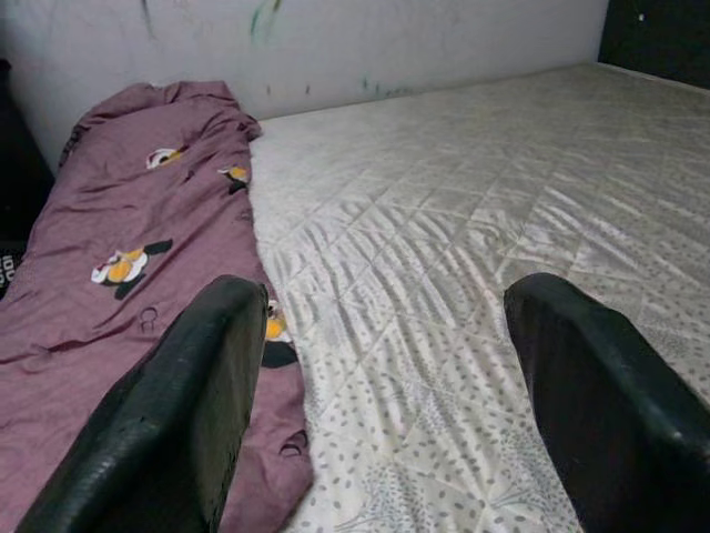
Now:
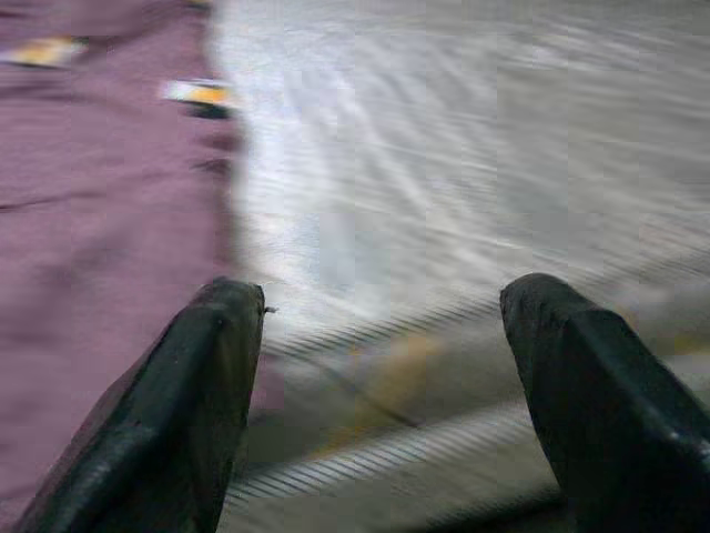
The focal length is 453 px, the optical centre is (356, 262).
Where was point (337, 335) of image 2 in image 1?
out of view
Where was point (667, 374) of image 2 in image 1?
on the gripper
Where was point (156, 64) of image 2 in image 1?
hidden
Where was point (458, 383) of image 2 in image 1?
out of view
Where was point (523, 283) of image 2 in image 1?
on the gripper
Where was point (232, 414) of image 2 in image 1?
on the gripper
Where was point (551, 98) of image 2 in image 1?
hidden
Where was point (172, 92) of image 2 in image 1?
hidden
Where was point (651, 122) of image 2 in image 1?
hidden
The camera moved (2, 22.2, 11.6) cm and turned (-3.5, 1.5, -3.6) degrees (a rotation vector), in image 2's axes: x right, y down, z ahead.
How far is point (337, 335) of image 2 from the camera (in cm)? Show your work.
Same point in image 1: out of view, so can't triangulate
Depth by eye ≈ 24.1 cm
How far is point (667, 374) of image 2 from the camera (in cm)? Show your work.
Same point in image 1: it moves with the camera, so can't triangulate
Depth by eye ≈ 6.3 cm
